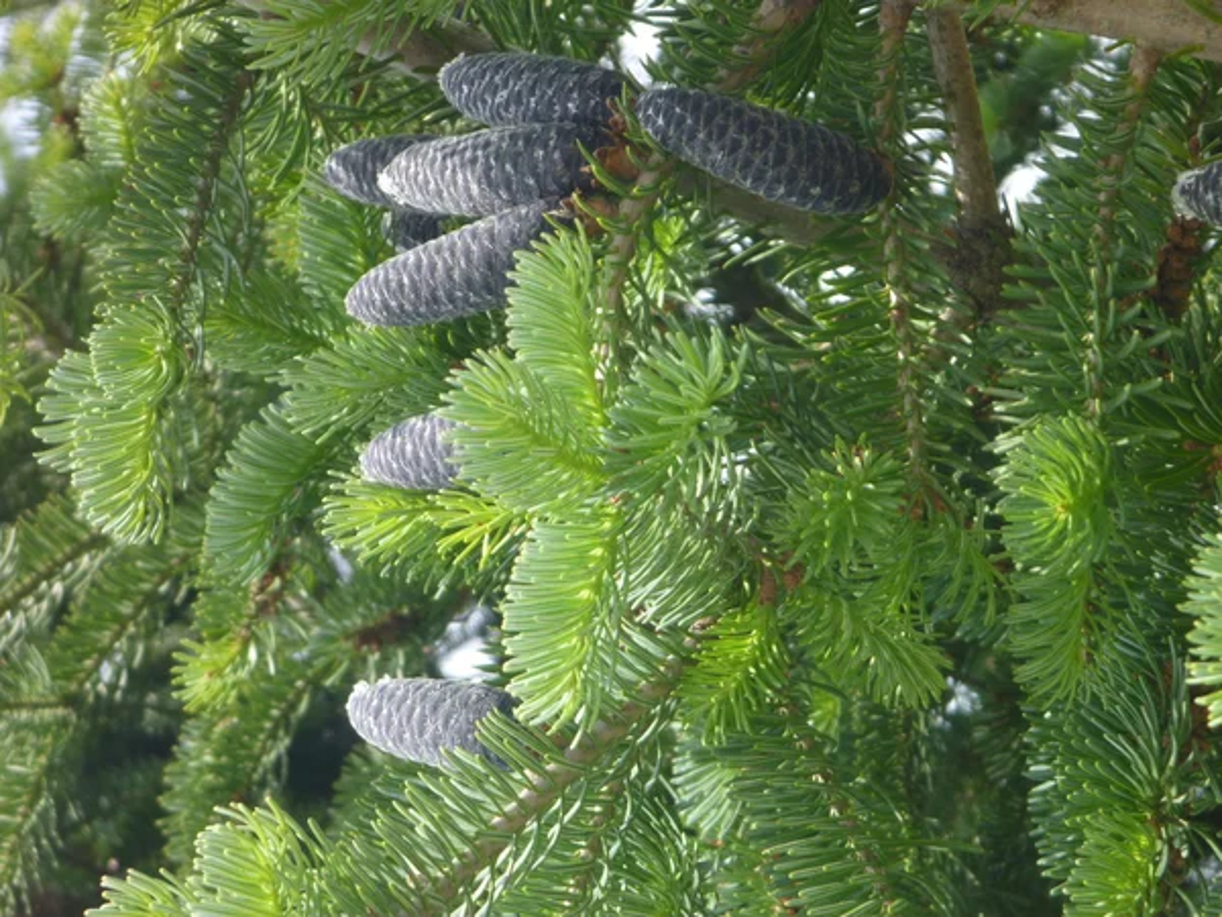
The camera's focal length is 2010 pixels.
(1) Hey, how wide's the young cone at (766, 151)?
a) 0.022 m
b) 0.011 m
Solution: a)
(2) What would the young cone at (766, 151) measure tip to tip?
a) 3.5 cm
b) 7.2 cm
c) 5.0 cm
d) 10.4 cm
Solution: b)
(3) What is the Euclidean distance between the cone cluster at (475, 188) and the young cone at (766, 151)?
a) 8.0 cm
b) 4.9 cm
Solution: a)
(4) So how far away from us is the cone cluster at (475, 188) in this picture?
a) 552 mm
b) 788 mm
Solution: a)
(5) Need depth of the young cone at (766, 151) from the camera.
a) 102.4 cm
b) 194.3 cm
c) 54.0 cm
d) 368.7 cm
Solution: c)
